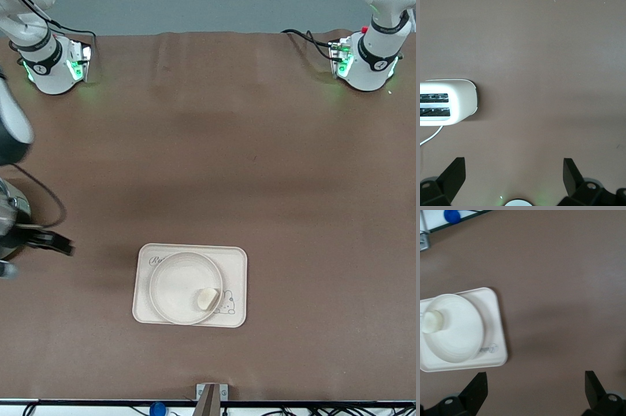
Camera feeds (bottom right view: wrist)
Is the bun at (x=432, y=320) left or right of the robot hand?
left
Find how much the bun at (x=432, y=320) is above or below the end effector axis, per the wrist camera. Report lengths in m.
up: 0.006
What is the distance between the camera and the bun at (x=432, y=320)? Report lengths in m. Digits only.
0.454
